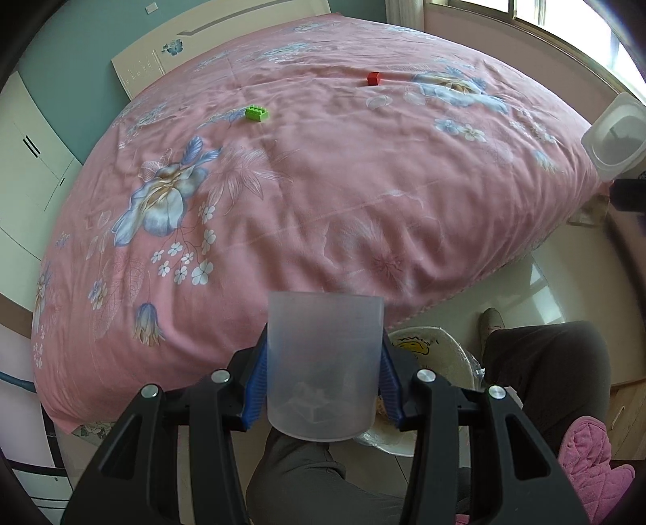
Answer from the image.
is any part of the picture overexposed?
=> yes, the window at the upper right is blown out to bright white.
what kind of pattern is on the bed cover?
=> it has big blue and white flowers along with smaller white blossoms on a pink background.
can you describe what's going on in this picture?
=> a black gripper holds a translucent plastic cup in front of a bed with a pink floral cover, where a green toy brick and a small red block are lying. below the bed's edge there's a lined bin and the legs of someone in dark grey trousers, with a pink quilted mitt off to the right. a white cabinet stands on the left and a window lets in light at the upper right.
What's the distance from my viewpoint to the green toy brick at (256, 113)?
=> Seen from the camera, the green toy brick at (256, 113) lies at a depth of 14.6 in.
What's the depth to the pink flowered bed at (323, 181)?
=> The pink flowered bed at (323, 181) lies at roughly 10.5 in from the camera.
